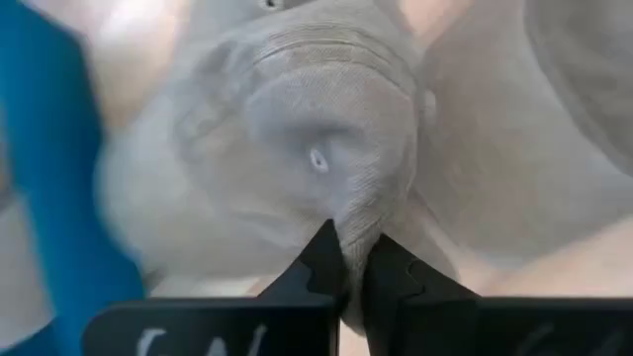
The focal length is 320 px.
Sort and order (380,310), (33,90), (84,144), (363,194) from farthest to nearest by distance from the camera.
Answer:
(84,144), (33,90), (363,194), (380,310)

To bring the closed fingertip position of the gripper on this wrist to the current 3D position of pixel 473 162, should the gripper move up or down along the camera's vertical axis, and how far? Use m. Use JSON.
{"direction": "up", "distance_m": 0.030}

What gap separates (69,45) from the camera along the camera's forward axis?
204 millimetres

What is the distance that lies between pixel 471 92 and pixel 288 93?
130 mm

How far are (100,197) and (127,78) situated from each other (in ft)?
0.270

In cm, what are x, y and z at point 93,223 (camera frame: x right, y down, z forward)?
(-13.6, 2.6, 19.1)

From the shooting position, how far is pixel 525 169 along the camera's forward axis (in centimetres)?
19.0

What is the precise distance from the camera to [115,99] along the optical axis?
0.716 ft

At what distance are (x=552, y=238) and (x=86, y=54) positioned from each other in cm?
32.5

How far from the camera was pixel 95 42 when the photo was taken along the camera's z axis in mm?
216

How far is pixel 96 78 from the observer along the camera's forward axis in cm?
21.8

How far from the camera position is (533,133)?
0.187 m

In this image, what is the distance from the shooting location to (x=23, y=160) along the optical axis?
0.521ft

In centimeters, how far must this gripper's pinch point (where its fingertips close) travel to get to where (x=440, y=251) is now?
11.5

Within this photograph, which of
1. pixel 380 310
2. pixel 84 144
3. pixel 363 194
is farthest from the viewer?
pixel 84 144

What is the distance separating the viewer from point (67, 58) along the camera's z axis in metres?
0.199

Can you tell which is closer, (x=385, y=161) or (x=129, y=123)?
(x=385, y=161)

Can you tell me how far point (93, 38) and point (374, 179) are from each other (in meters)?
0.231

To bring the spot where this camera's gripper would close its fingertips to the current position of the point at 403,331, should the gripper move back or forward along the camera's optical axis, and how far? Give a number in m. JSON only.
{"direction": "back", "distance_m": 0.050}

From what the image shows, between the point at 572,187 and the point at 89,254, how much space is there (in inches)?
11.27

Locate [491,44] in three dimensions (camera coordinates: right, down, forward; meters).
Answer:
(0.100, -0.080, 0.185)

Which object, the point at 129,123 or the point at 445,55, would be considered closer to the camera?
the point at 445,55

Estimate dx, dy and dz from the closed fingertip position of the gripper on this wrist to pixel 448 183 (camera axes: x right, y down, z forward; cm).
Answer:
(6.9, -1.8, 8.6)

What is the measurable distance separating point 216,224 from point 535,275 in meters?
0.200

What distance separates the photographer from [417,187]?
199 mm

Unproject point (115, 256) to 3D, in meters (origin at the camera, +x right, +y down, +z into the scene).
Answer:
(-0.130, 0.048, 0.202)

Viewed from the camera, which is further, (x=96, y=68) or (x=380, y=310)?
(x=96, y=68)
